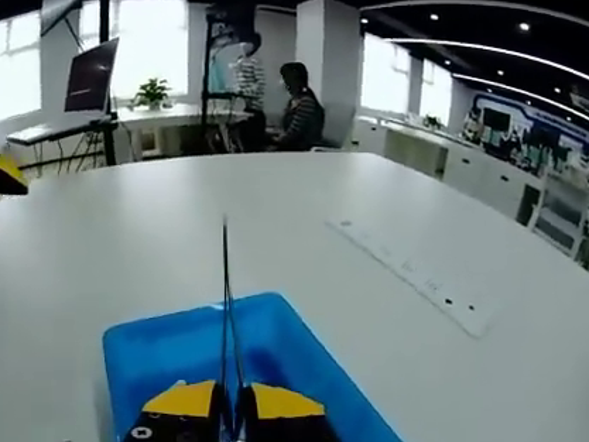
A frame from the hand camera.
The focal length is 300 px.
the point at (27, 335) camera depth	16 centimetres
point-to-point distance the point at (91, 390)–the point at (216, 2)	490 centimetres
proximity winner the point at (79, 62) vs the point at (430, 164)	The point at (79, 62)
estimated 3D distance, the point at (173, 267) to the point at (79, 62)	93 centimetres
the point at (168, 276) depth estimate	28 centimetres
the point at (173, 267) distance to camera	30 centimetres
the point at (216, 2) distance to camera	351 centimetres
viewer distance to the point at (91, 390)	14 centimetres
